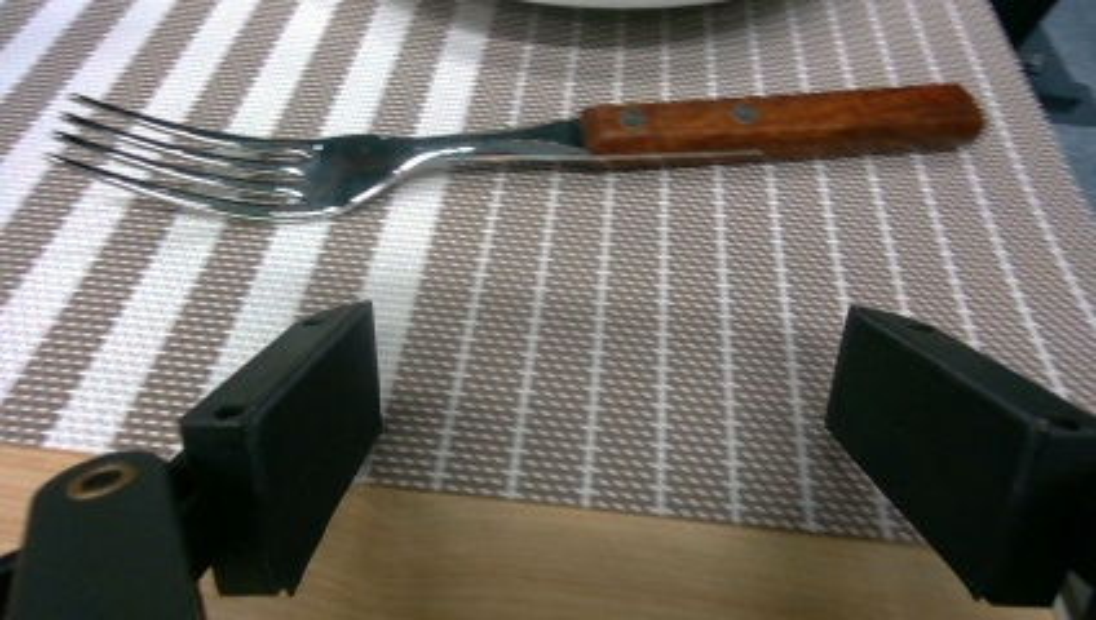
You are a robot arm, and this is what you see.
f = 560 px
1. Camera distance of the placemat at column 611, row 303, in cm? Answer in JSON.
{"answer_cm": 11.5}
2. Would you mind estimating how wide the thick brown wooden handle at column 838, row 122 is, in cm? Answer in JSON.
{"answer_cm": 1.4}
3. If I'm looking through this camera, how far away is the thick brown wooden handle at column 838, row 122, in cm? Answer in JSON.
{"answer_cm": 13.0}
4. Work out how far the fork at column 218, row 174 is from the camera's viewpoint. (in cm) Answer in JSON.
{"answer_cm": 12.8}
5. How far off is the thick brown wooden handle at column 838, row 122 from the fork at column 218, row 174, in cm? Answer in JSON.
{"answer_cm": 14.4}
